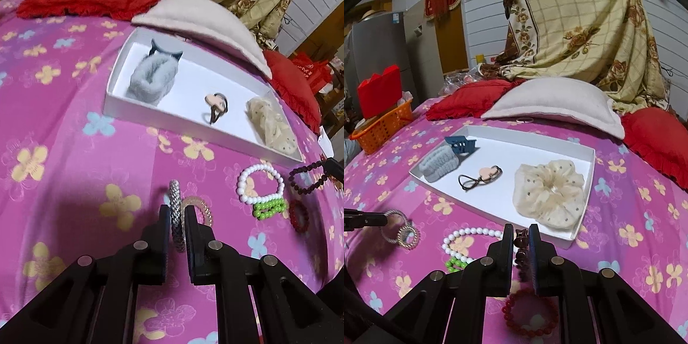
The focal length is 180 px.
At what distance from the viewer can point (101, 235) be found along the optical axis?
0.133 m

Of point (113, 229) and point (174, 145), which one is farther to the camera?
point (174, 145)

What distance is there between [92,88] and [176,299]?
242 millimetres

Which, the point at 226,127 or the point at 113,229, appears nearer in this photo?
the point at 113,229

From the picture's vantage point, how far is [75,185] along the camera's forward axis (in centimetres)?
14.0

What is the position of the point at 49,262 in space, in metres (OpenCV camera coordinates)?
(-0.096, 0.071, 0.105)

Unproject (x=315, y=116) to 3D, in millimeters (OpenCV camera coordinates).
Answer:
(525, -203, 482)

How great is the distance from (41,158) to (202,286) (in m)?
0.192

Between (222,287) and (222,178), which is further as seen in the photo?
(222,178)

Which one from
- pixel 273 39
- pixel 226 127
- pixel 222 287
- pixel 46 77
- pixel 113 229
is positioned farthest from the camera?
pixel 273 39

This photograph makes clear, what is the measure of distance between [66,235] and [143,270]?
91 millimetres

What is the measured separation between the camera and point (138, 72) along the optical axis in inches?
6.57

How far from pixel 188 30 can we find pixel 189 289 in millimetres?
487

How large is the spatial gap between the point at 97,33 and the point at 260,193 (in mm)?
401

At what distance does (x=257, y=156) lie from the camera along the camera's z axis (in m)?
0.256

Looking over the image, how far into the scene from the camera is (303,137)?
417 mm

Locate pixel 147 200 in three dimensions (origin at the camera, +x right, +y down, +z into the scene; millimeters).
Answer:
(-23, 26, 163)

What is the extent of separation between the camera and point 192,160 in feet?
0.670

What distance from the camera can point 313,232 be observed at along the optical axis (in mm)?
258

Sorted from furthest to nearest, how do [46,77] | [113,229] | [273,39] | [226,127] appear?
[273,39] > [226,127] > [46,77] > [113,229]

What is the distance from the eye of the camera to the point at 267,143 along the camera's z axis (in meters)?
0.273

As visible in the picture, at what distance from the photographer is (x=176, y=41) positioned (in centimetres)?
27.5

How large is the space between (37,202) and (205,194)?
0.166 m
